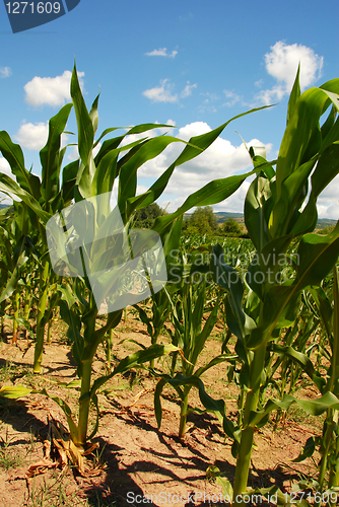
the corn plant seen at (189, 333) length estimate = 1.14 metres
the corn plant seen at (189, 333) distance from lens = 2.03 metres
